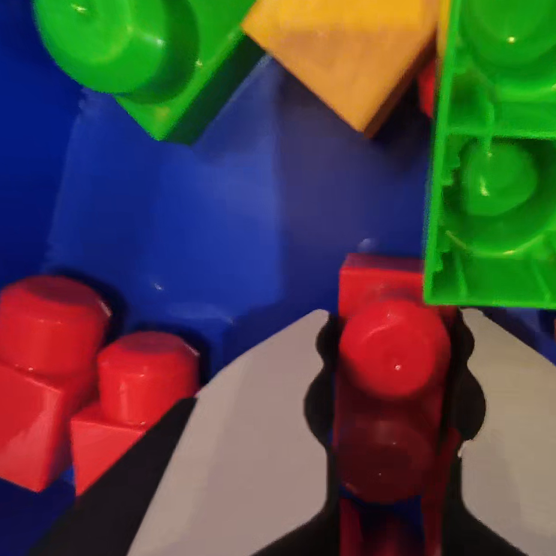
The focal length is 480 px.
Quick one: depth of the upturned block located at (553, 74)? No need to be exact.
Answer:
The upturned block located at (553, 74) sits about 79 millimetres away.
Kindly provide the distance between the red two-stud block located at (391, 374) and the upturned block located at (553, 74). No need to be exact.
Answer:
Around 66 millimetres.
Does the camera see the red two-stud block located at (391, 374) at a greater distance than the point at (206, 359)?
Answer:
no
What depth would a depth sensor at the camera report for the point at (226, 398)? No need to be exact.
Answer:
95 millimetres, roughly.
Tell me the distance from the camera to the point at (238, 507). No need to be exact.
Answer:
71 millimetres from the camera.
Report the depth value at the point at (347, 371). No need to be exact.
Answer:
It's about 113 millimetres away.
